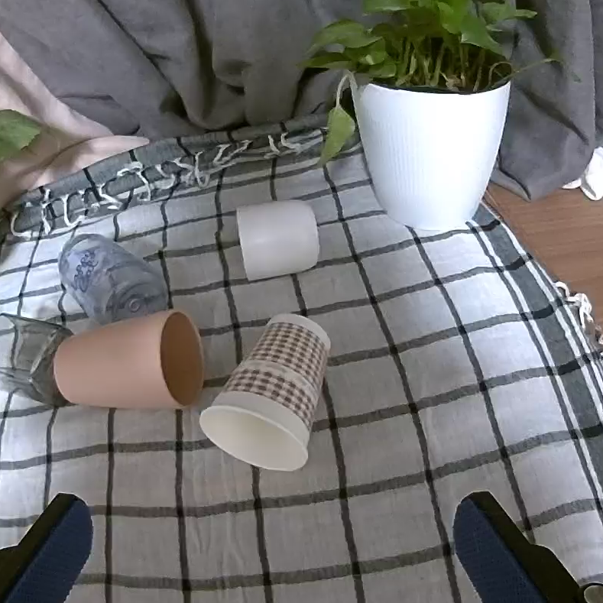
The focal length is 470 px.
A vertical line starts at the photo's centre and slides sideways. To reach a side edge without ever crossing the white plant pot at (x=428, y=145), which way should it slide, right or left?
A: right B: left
B: left
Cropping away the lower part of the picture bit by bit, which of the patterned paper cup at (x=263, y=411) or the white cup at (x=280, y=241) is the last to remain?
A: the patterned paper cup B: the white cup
B: the white cup
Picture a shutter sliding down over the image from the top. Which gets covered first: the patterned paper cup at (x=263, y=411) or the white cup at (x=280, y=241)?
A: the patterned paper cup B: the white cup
B: the white cup
